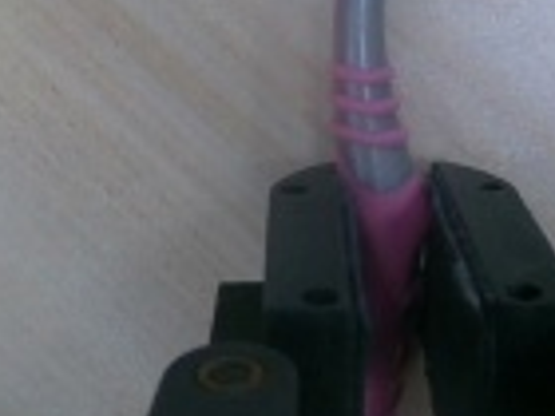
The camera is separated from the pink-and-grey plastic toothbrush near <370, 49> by 10.1 cm.
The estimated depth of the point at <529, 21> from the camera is 10.4 cm.
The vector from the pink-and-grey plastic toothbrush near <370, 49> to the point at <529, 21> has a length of 2.1 cm.
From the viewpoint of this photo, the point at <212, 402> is 6.6 cm away.
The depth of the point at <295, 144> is 10.8 cm.
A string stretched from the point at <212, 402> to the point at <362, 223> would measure 3.0 cm.
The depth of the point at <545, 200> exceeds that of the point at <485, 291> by 3.6 cm.
